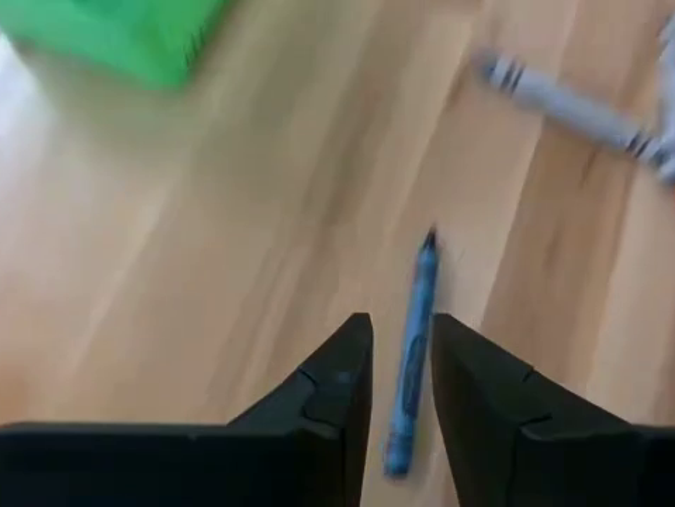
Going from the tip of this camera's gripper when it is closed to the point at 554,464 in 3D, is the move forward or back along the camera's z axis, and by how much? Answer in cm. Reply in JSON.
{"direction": "back", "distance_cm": 5.9}

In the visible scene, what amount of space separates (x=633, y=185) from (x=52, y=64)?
0.850 ft

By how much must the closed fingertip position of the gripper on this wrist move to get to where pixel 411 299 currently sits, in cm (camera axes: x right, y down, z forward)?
(1.2, -0.2, 6.6)

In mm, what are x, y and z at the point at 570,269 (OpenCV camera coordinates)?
(94, 6, 177)

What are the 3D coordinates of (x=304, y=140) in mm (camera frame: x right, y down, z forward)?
(-14, -48, 195)

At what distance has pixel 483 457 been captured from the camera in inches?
2.73

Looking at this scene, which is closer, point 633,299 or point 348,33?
point 633,299

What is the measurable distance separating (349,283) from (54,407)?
0.115 metres

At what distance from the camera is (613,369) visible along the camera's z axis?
16.6cm

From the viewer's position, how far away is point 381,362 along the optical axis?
0.169 meters

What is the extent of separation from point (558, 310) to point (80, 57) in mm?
223

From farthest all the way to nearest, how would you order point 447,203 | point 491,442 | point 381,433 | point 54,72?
1. point 54,72
2. point 447,203
3. point 381,433
4. point 491,442

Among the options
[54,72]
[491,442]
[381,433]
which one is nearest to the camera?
[491,442]

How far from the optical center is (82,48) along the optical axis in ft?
0.599

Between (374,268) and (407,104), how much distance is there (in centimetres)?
7.6

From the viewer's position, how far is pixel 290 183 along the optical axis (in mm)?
190

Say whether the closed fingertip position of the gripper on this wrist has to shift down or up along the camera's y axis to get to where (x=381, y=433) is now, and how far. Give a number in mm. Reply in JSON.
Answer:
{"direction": "down", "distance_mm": 44}

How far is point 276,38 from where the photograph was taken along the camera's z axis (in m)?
0.210

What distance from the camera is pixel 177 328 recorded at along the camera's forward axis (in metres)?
0.174

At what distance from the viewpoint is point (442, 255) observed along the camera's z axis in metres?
0.180

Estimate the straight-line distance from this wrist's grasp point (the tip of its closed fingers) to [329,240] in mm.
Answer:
81

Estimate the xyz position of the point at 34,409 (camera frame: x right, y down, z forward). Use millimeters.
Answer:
(-108, 55, 167)

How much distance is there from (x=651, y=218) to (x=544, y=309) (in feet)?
0.207

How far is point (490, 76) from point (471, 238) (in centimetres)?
7.8

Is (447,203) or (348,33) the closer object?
(447,203)

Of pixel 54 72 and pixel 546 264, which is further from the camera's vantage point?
pixel 54 72

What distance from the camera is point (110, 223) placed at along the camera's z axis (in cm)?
18.6
